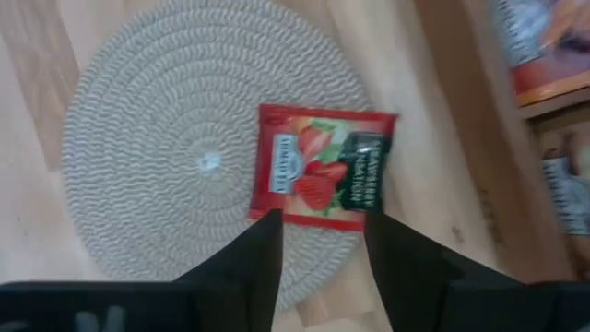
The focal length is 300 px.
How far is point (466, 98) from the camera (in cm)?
14.3
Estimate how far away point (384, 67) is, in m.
0.168
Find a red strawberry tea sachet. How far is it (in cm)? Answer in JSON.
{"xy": [323, 146], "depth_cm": 16.1}
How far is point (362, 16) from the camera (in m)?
0.169
